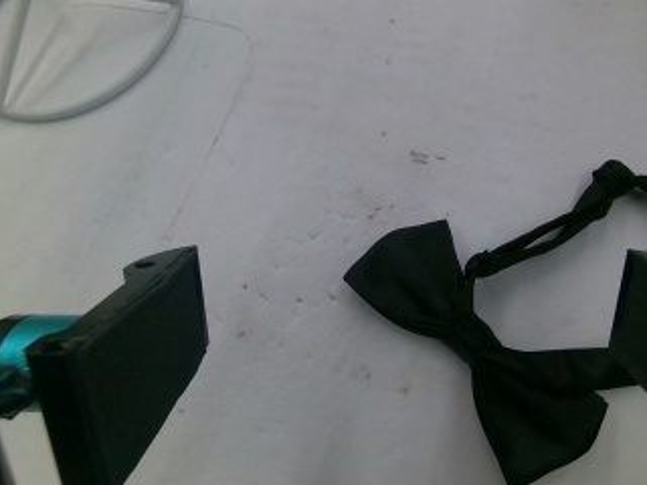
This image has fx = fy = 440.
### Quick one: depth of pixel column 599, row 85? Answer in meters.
About 0.189 m.

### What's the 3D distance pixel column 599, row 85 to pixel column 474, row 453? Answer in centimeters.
About 16.9 cm.

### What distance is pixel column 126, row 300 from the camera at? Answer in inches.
About 2.7 in.

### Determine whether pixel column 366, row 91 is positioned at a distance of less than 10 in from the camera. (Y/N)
Y.

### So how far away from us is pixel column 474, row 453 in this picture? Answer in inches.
About 6.0 in.

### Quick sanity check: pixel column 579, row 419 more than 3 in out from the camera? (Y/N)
Y.

